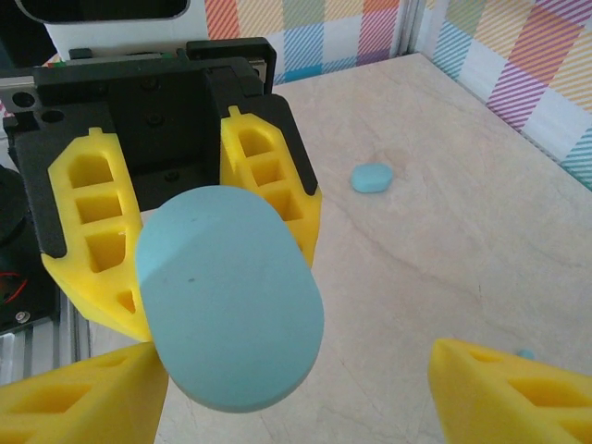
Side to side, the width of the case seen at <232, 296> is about 0.04 m.
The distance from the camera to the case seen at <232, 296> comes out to 0.08 m.
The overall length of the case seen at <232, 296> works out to 0.06 m.
